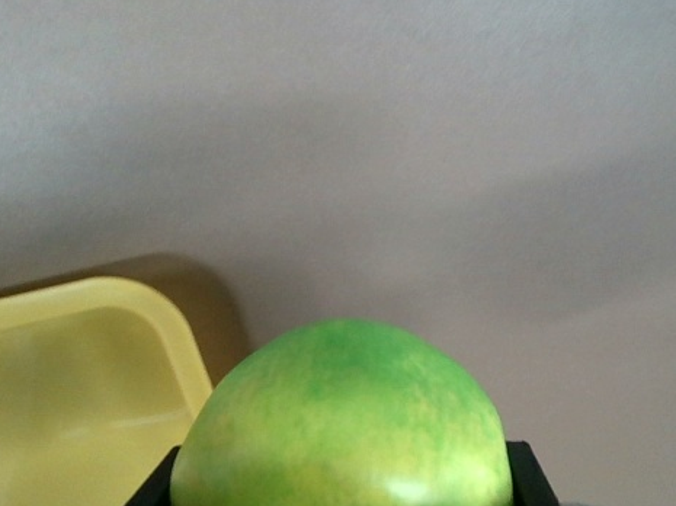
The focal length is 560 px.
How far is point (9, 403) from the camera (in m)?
0.294
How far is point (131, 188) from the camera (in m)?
0.270
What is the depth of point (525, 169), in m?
0.282
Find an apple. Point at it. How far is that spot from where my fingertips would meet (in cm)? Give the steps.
Where the fingertips would meet: at (351, 458), depth ≈ 16.4 cm
Apple: at (342, 470), depth ≈ 10.8 cm
Ahead = object depth − fingertip depth = 10.8 − 16.4 = -5.6 cm
Right of the fingertips ≈ 0.2 cm
Down from the fingertips ≈ -1.8 cm
Straight-line distance = √(ahead² + right² + down²) = √((-5.6)² + 0.2² + (-1.8)²) = 5.9 cm
